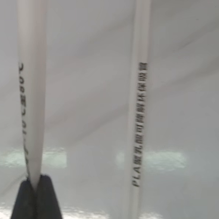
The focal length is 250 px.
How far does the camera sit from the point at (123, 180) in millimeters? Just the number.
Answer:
223
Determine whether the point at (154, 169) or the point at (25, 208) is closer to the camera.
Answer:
point at (25, 208)
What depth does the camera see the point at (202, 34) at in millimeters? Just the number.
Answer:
217
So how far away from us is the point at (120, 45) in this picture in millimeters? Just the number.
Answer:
212
